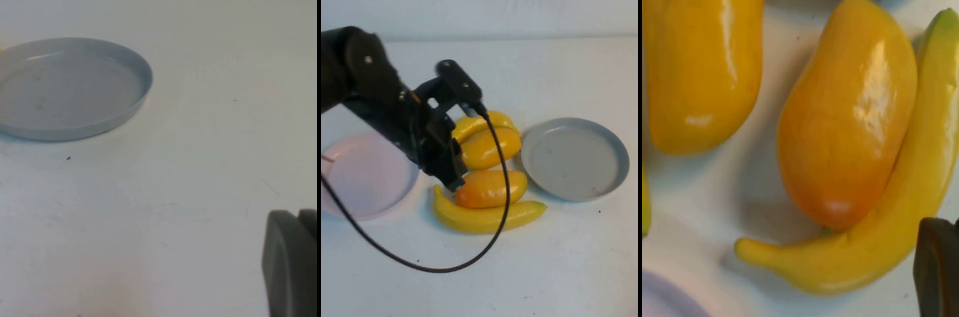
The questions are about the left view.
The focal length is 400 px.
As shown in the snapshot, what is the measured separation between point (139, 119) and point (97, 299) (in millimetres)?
204

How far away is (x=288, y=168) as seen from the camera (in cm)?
35.9

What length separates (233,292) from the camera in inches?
10.36

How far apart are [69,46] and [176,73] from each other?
0.453ft

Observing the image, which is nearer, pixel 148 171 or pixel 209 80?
pixel 148 171

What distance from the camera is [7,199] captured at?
317 mm

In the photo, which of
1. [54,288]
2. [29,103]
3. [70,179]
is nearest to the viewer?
[54,288]

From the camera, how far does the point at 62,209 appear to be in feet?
1.024

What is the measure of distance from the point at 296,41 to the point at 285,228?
1.698ft

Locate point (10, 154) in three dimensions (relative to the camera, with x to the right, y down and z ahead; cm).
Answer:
(-13.4, -0.4, 36.0)

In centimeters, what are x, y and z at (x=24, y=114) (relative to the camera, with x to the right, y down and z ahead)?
(-13.6, -4.4, 40.3)

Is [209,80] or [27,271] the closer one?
[27,271]

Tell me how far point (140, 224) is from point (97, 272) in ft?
0.169

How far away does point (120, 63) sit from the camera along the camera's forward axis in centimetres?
48.4

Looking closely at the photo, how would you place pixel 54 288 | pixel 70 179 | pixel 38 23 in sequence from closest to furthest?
pixel 54 288 → pixel 70 179 → pixel 38 23

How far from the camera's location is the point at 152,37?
1.843 feet

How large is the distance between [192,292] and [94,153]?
0.527 feet

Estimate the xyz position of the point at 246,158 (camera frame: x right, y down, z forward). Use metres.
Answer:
(0.080, 0.000, 0.368)

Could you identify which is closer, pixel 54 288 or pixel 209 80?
pixel 54 288

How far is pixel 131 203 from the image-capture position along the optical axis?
0.319m

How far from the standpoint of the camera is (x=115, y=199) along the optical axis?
0.322 meters

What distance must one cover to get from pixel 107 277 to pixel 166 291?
4.0 cm

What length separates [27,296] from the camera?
254 millimetres
